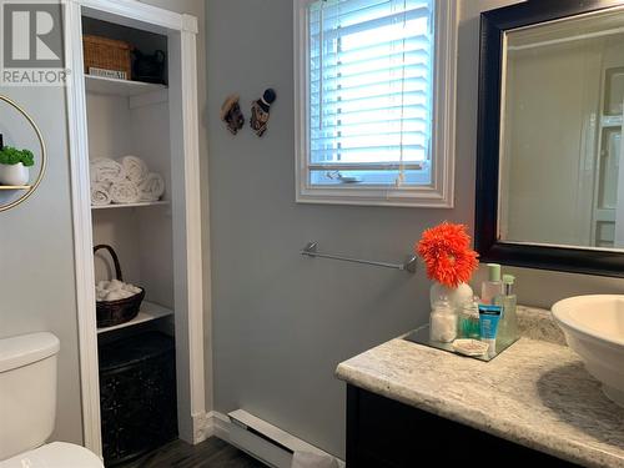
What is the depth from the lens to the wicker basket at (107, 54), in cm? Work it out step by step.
Opposite edges: (83, 57), (131, 57)
Real size across the view ≈ 22.5 cm
Size in pixels = 131 - 83 = 48 px
Focal length ≈ 480 px
Distance = focal length * real size / size in pixels = 480 * 22.5 / 48 = 225.0 cm
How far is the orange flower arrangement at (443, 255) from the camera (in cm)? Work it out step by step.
Opposite edges: (436, 225), (461, 284)
Real size across the view ≈ 17.6 cm
Size in pixels = sqrt((461 - 436)^2 + (284 - 225)^2) = 64 px
Distance = focal length * real size / size in pixels = 480 * 17.6 / 64 = 132.0 cm
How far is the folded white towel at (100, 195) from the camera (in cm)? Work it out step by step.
Opposite edges: (99, 183), (99, 206)
Real size across the view ≈ 11.0 cm
Size in pixels = 206 - 183 = 23 px
Distance = focal length * real size / size in pixels = 480 * 11.0 / 23 = 229.6 cm
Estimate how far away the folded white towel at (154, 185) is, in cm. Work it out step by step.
Opposite edges: (152, 171), (152, 202)
Real size across the view ≈ 16.1 cm
Size in pixels = 202 - 171 = 31 px
Distance = focal length * real size / size in pixels = 480 * 16.1 / 31 = 249.3 cm
